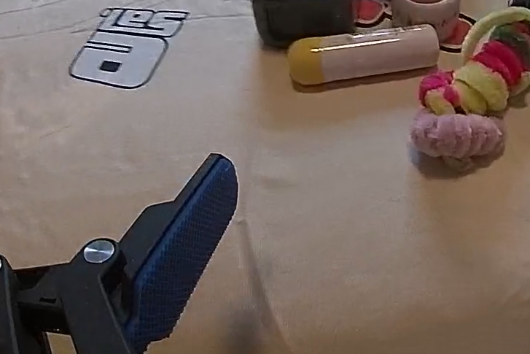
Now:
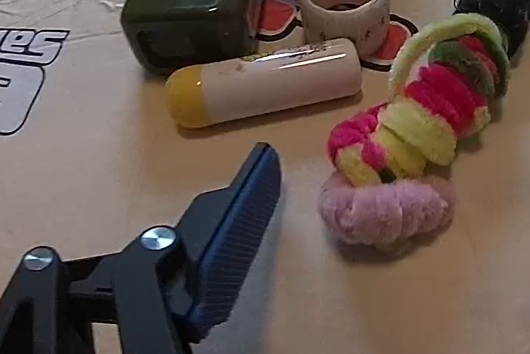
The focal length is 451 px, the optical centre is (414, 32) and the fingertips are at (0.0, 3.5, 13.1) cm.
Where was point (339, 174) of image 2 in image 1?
[426, 109]
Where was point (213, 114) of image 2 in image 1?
[327, 74]
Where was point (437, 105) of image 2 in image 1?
[496, 65]
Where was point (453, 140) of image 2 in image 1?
[506, 93]
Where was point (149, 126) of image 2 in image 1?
[268, 84]
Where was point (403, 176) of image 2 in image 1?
[471, 112]
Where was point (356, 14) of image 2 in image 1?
[436, 6]
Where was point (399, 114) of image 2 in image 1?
[469, 71]
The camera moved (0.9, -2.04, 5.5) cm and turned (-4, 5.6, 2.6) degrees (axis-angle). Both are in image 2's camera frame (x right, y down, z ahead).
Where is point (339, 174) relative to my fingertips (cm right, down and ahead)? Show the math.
In image 1: (426, 109)
Lens distortion: small
Corrected for the turn = (426, 109) rotated by (4, -5.6, -2.6) degrees = (385, 77)
Shift in y = 77 - 174 = -97 px
Pixels from centre = 77 - 32 = 45 px
Depth = (focal length * move down - pixels from centre * move ahead) / shift = (451 * (-2.04) - 45 * 5.5) / (-97) = (-920.04 - 247.5) / (-97) = -1167.54 / (-97) = 12.0 cm
Right of the camera ≈ -2.1 cm
Down from the camera ≈ 4.0 cm
Offset = (right, down, depth) - fingertips = (-2.1, 4.0, 12.0) - (0.0, 3.5, 13.1) = (-2.1, 0.5, -1.1) cm
Would the fingertips close on that exact spot? maybe
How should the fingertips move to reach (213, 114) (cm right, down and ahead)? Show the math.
In image 1: (327, 74)
Lens distortion: too large to triangulate
Depth ≈ 13.3 cm
Right of the camera ≈ -6.5 cm
Down from the camera ≈ 2.6 cm
Offset = (right, down, depth) - fingertips = (-6.5, 2.6, 13.3) - (0.0, 3.5, 13.1) = (-6.5, -0.9, 0.2) cm
Would the fingertips close on that exact spot? no
